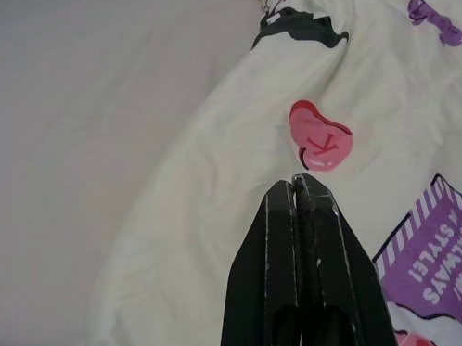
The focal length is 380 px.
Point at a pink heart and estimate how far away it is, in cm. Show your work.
Pixel: (319, 137)
Endpoints: (289, 122), (344, 160)
Size in pixels = √((344 - 289)² + (160 - 122)²) = 67 px
True size ≈ 5.6 cm
Distance from the camera = focal length × true size / size in pixels = 380 × 5.6 / 67 = 31.8 cm
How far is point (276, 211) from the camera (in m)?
0.086
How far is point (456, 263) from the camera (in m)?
0.250
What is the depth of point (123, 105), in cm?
42.9
